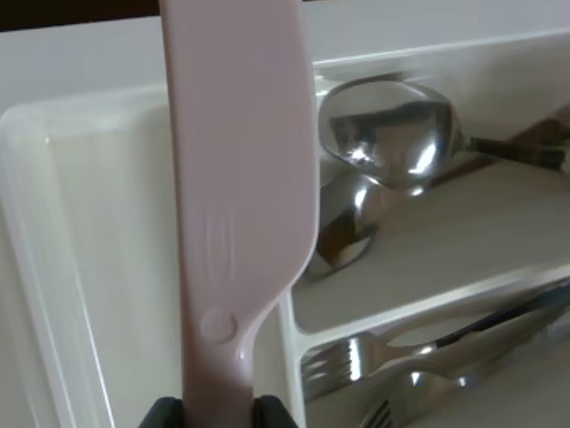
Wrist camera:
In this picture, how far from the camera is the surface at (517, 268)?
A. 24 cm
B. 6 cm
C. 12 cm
A. 24 cm
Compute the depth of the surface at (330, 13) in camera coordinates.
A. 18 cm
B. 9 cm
A. 18 cm
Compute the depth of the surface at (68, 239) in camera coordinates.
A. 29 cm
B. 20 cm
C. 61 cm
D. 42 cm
B. 20 cm
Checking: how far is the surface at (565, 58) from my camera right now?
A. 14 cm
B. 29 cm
B. 29 cm
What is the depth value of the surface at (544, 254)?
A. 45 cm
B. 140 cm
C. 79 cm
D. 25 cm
D. 25 cm
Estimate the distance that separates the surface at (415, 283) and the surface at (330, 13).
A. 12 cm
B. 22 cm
A. 12 cm
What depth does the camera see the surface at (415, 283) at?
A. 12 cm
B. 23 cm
B. 23 cm
